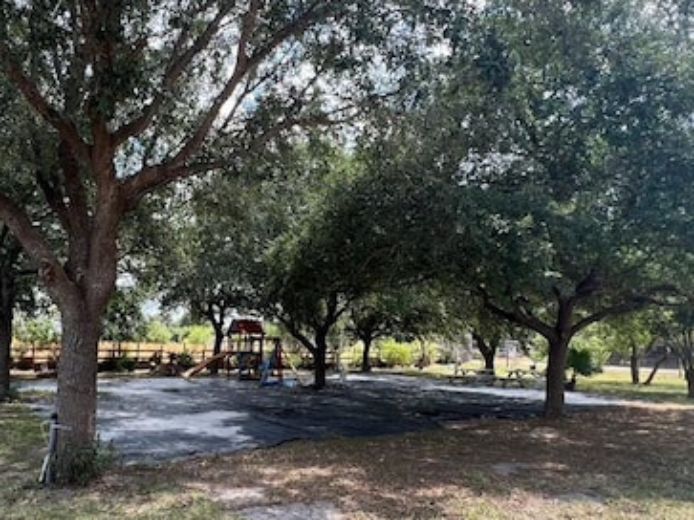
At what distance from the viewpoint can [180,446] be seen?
25.4 ft

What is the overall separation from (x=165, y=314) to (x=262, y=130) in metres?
21.4

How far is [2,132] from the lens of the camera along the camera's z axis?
5971 millimetres

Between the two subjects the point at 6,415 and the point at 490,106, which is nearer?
the point at 490,106

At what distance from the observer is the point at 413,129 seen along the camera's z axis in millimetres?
7283

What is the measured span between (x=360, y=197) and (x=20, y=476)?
24.0ft

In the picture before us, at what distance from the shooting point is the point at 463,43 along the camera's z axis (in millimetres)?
5973

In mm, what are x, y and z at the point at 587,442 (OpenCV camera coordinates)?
(3686, 2887, 9717)

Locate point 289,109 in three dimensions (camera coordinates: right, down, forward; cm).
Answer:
(-70, -170, 713)

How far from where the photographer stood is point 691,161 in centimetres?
859

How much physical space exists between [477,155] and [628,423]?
6.33 m

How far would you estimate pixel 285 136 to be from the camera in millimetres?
7809

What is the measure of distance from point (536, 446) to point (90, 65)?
7.81m

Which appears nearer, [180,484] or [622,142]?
[180,484]

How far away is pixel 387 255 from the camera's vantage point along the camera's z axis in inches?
456

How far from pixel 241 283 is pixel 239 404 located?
7970mm

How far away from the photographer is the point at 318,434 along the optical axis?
9328mm

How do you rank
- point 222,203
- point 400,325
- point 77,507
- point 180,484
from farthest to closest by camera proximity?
point 400,325 > point 222,203 > point 180,484 > point 77,507

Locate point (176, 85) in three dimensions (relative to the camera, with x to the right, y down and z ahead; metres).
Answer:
(-1.91, -1.92, 6.66)

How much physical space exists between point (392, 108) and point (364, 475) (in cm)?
406

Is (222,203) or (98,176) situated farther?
(222,203)

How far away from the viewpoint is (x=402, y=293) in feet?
52.0

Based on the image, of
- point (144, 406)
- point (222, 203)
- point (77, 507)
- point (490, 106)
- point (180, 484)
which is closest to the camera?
point (77, 507)
